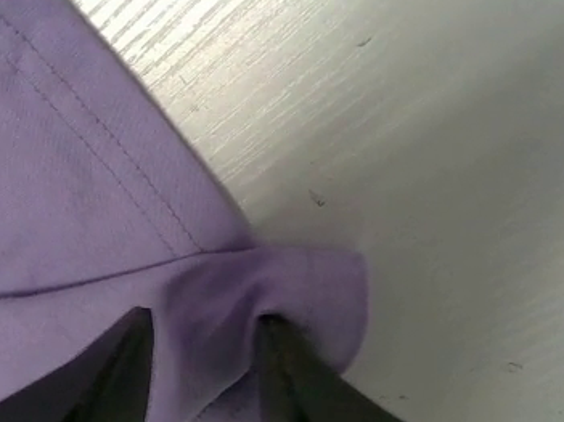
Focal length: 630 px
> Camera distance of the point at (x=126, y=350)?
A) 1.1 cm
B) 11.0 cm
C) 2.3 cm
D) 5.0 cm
B
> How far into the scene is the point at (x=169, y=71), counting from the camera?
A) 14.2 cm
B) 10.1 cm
A
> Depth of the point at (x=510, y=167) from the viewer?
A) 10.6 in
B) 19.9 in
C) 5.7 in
C
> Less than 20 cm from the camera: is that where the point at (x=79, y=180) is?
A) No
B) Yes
B
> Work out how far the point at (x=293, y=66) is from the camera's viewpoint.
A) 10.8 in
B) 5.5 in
B
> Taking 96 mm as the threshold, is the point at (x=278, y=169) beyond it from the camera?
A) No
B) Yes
B
